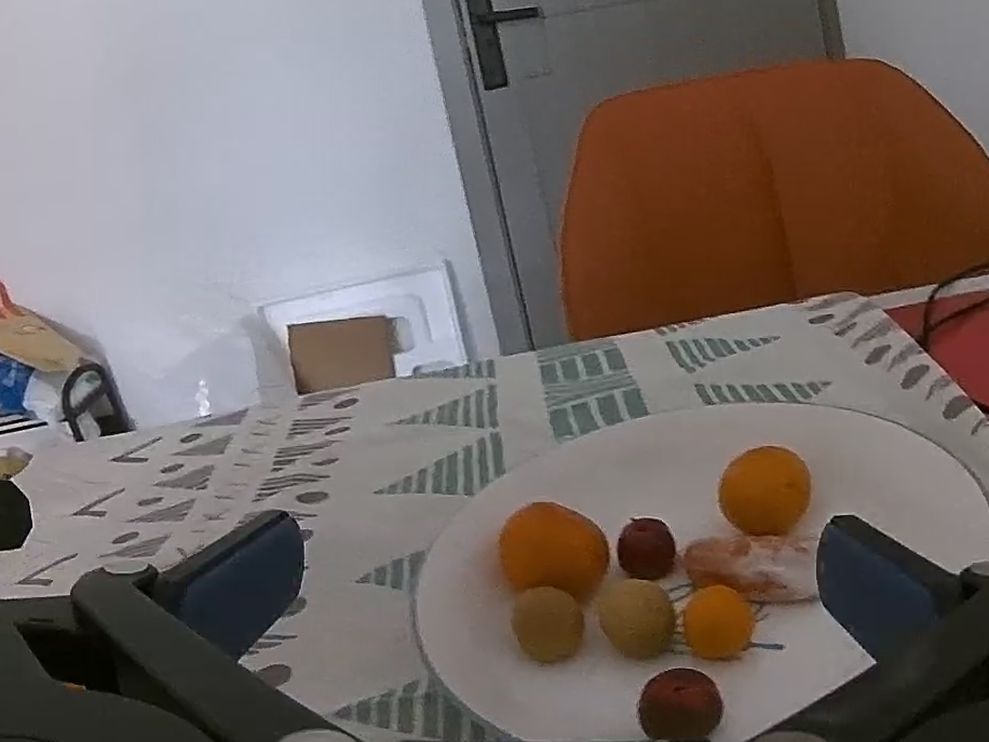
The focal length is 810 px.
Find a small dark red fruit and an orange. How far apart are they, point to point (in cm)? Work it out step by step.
Small dark red fruit: pixel (679, 701), depth ~ 22.2 cm
Orange: pixel (546, 545), depth ~ 29.1 cm
Offset in the image plane ~ 5.1 cm
Depth offset = 29.1 - 22.2 = 6.9 cm
Distance = sqrt(offset in the image plane**2 + depth offset**2) = sqrt(5.1**2 + 6.9**2) = 8.6 cm
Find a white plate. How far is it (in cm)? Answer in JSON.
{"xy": [870, 468], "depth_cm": 30.4}
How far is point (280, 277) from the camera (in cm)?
178.8
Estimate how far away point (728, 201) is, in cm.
80.5
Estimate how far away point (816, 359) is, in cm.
46.8
